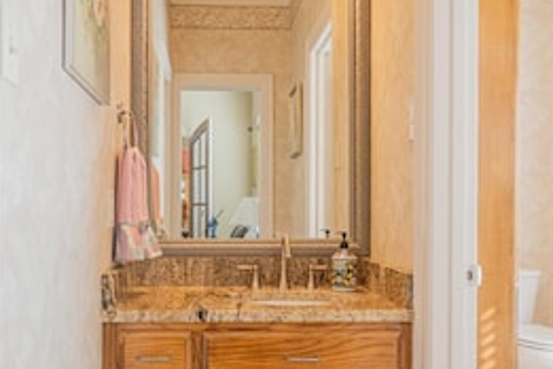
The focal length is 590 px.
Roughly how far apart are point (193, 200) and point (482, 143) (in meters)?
1.24

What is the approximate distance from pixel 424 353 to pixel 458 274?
0.27m

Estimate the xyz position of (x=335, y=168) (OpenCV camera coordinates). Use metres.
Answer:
(0.24, -0.06, 2.49)

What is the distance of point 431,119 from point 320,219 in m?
0.83

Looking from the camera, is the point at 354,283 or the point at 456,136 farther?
the point at 354,283

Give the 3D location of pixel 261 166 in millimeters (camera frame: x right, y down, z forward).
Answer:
(-72, -73, 2532)

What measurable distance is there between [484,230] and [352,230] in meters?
0.57

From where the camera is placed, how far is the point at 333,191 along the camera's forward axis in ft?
8.17

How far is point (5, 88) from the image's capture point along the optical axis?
1.01 m

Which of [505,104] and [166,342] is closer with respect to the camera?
[166,342]

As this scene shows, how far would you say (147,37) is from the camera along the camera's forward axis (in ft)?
7.92

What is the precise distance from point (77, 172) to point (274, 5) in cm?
133

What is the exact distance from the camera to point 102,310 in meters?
1.86

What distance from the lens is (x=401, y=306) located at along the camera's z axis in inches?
77.7

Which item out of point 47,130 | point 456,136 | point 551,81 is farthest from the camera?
point 551,81

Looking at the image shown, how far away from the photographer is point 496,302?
2.54 meters

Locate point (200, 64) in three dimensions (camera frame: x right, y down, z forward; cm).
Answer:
(-33, -51, 251)

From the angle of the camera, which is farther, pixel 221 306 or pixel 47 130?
pixel 221 306

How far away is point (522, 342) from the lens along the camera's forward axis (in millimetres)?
3468

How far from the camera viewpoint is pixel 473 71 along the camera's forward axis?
5.85 feet

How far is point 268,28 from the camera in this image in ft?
8.30

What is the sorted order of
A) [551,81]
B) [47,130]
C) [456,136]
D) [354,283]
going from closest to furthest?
[47,130] → [456,136] → [354,283] → [551,81]

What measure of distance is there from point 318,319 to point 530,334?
2.20 m
